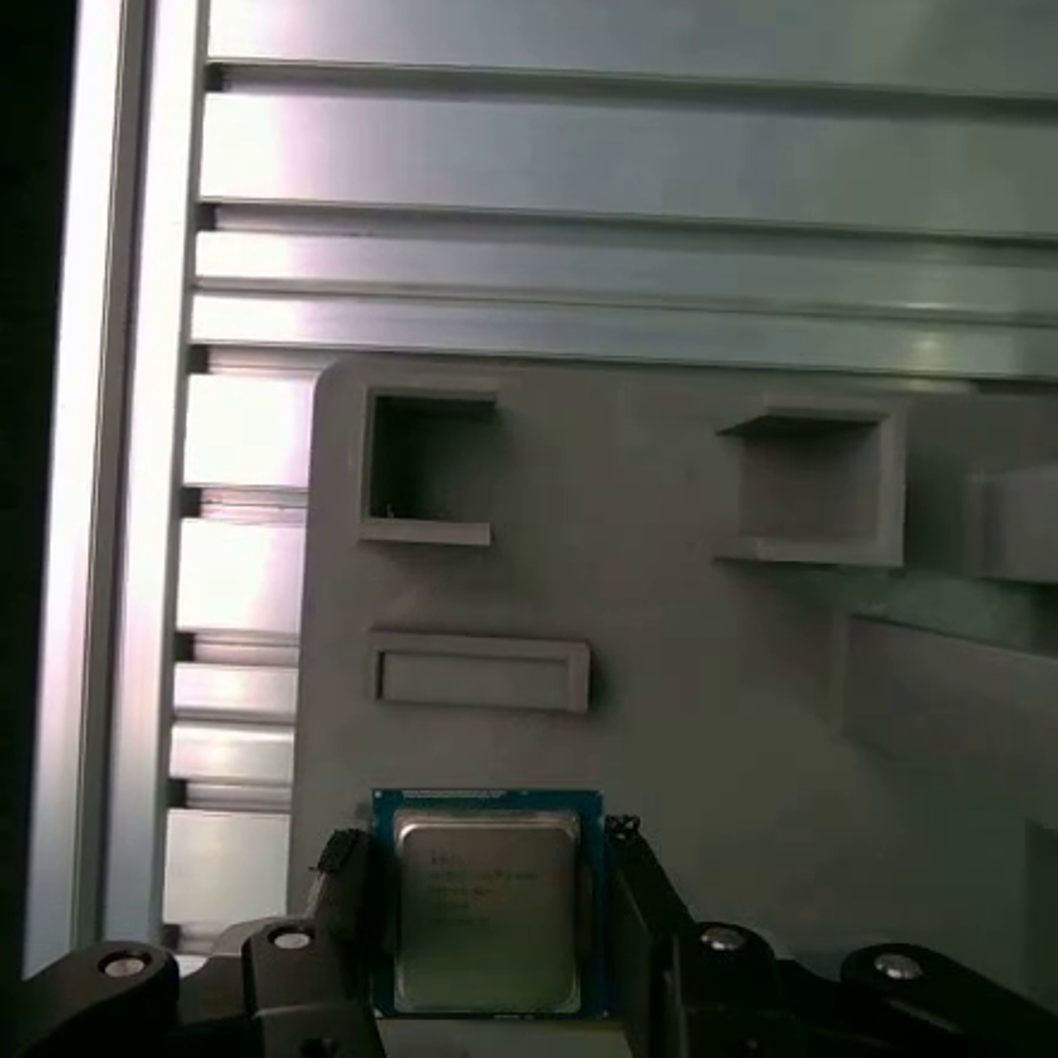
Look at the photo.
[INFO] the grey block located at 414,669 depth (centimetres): 24.3
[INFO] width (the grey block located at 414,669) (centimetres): 1.7
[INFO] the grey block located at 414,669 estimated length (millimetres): 55
